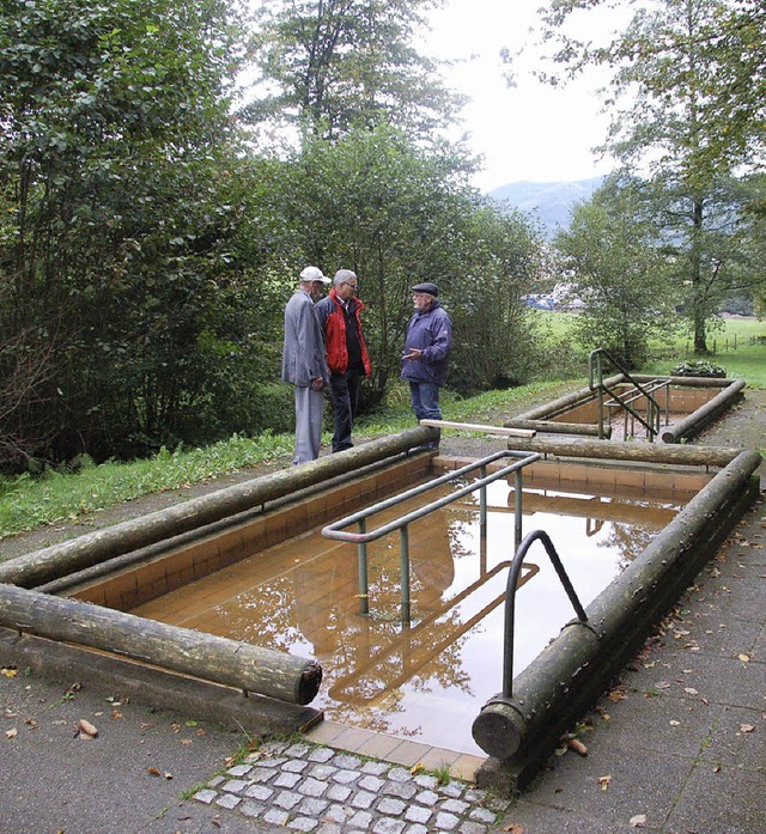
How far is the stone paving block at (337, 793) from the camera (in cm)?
287.7
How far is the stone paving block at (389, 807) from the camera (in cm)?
279.3
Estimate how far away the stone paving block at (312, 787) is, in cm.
291.4
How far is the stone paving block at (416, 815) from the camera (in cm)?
274.8
